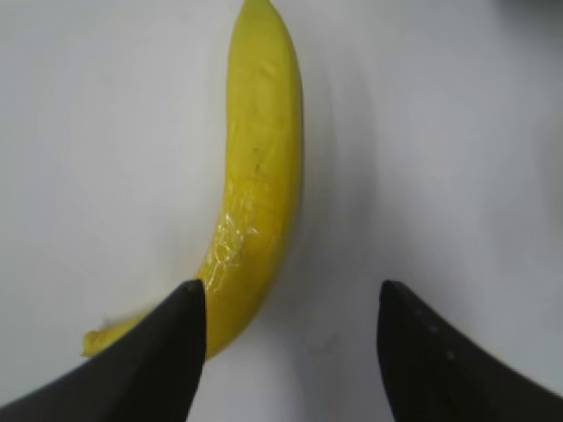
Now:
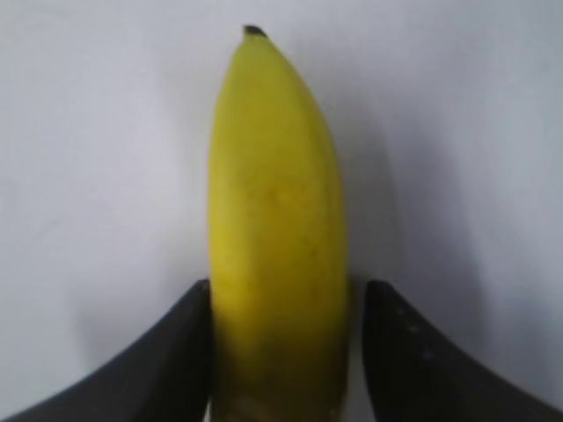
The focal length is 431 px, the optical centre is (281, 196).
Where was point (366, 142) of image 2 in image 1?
[314, 69]
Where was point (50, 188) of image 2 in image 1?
[110, 92]
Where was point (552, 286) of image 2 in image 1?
[429, 166]
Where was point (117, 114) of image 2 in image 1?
[157, 45]
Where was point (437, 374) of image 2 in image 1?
on the gripper
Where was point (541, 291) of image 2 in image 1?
[423, 170]
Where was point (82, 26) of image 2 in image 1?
out of view
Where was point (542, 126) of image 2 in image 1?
[421, 62]
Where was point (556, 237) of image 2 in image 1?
[431, 134]
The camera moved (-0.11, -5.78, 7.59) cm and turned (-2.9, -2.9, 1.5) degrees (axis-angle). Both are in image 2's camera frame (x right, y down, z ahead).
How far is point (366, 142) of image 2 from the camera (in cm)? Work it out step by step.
Match in image 1: (314, 69)
Lens distortion: small
With the camera's turn undone = (314, 69) rotated by (2.9, 2.9, -1.5) degrees = (333, 43)
Shift in y = 43 - 142 = -99 px
Pixels from centre = 43 - 196 = -153 px
Depth = (focal length · move down - pixels from centre · move ahead) / shift = (431 · (-5.78) - (-153) · 7.59) / (-99) = (-2491.18 - (-1161.27)) / (-99) = -1329.91 / (-99) = 13.4 cm
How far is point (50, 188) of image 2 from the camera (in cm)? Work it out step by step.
Match in image 1: (110, 92)
Lens distortion: small
With the camera's turn undone = (110, 92) rotated by (2.9, 2.9, -1.5) degrees = (130, 75)
Shift in y = 75 - 188 = -113 px
Pixels from centre = 75 - 196 = -121 px
Depth = (focal length · move down - pixels from centre · move ahead) / shift = (431 · (-5.78) - (-121) · 7.59) / (-113) = (-2491.18 - (-918.39)) / (-113) = -1572.79 / (-113) = 13.9 cm
